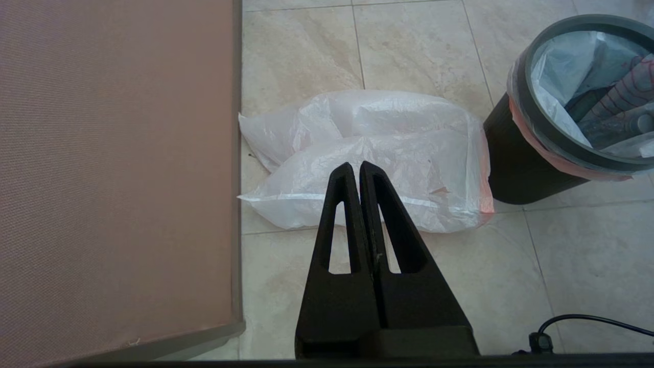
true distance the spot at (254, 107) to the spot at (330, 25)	13 in
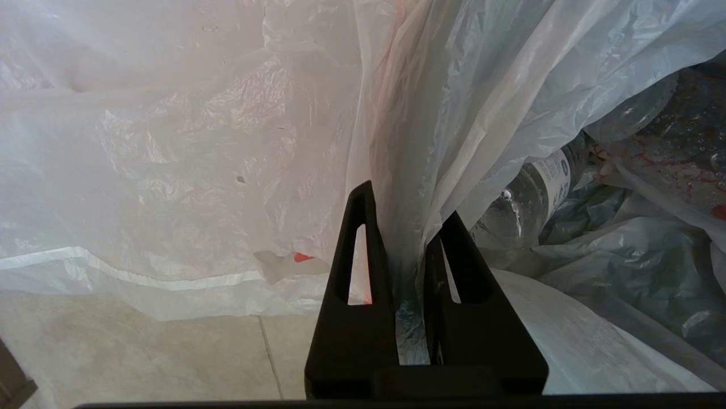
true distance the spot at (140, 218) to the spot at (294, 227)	5 in
